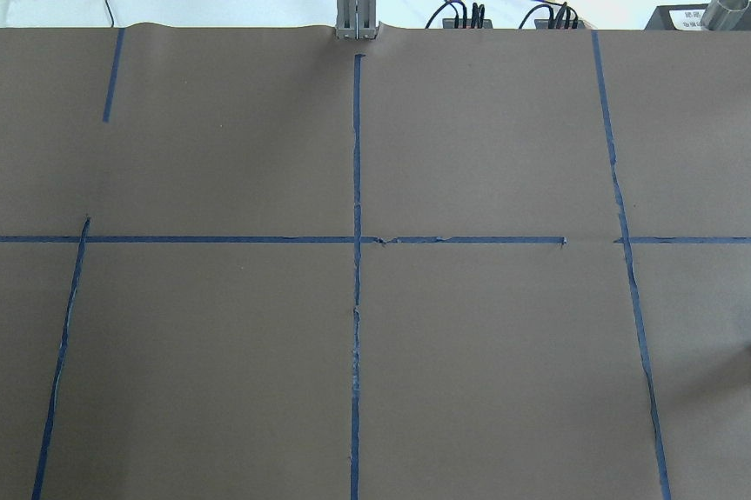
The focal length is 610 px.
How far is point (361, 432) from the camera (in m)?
0.80
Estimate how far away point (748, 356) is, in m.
0.83
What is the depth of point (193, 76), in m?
1.00
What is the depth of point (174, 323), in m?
0.85
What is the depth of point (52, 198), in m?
0.92
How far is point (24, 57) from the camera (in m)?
1.02
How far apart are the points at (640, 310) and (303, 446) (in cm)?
50.5
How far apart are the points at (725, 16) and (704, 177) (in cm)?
36.2
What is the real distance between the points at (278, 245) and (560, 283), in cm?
41.3
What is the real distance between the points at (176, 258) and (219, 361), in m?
0.17
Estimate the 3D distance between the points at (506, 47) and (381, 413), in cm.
65.8
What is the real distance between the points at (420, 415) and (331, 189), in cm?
37.1
